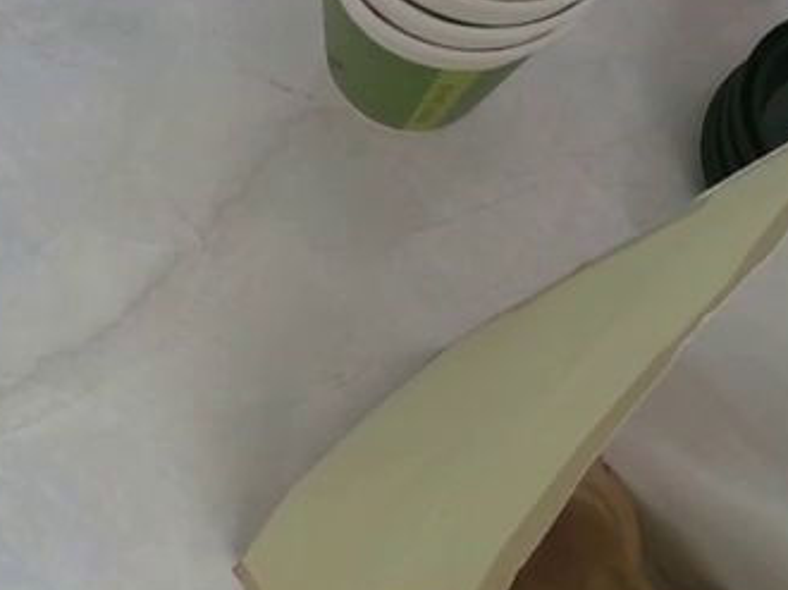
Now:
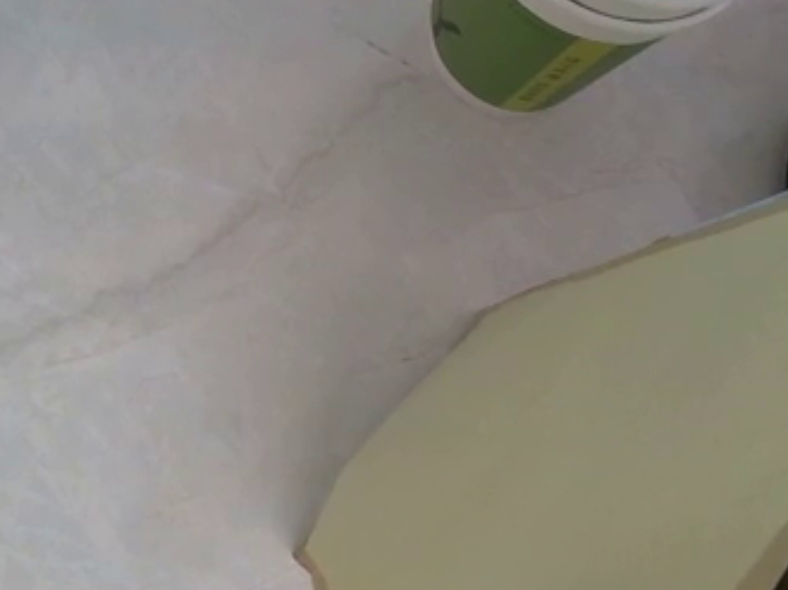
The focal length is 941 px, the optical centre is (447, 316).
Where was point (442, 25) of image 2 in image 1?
[333, 61]
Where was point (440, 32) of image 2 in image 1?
[333, 67]
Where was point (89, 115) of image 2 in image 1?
[10, 192]
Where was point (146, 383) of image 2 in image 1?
[94, 439]
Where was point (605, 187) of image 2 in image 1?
[521, 191]
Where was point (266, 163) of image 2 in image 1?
[184, 214]
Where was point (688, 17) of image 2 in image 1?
[539, 39]
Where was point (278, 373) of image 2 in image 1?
[219, 414]
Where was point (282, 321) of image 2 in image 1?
[218, 363]
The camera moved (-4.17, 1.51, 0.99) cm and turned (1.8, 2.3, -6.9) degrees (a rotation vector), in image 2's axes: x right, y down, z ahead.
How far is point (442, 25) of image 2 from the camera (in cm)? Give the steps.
Match in image 1: (333, 61)
Lens distortion: small
Without the rotation = (333, 61) rotated by (-1.8, -2.3, 6.9) degrees = (325, 77)
Parallax in x = 325 - 442 = -117 px
Pixels from centre = 325 - 447 = -122 px
Depth = (focal length * move right - pixels from centre * move ahead) / parallax = (941 * (-4.17) - (-122) * 0.99) / (-117) = (-3923.97 - (-120.78)) / (-117) = -3803.19 / (-117) = 32.5 cm
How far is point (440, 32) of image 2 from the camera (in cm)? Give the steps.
Match in image 1: (333, 67)
Lens distortion: small
Without the rotation = (333, 67) rotated by (-1.8, -2.3, 6.9) degrees = (325, 83)
Parallax in x = 325 - 440 = -115 px
Pixels from centre = 325 - 447 = -122 px
Depth = (focal length * move right - pixels from centre * move ahead) / parallax = (941 * (-4.17) - (-122) * 0.99) / (-115) = (-3923.97 - (-120.78)) / (-115) = -3803.19 / (-115) = 33.1 cm
